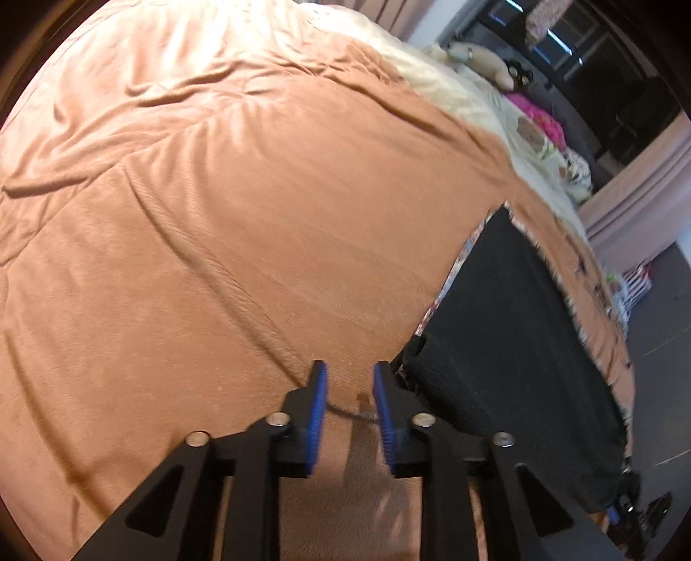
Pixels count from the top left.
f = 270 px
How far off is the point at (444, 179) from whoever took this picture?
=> 0.288 m
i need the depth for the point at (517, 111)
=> 0.884 m
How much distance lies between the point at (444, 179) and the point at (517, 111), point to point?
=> 1.240 m
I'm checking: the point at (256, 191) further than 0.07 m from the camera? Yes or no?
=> yes
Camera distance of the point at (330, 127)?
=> 0.246 m
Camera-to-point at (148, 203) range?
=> 0.130 m
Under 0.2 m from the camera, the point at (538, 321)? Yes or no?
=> no
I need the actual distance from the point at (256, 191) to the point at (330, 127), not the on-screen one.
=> 0.142 m
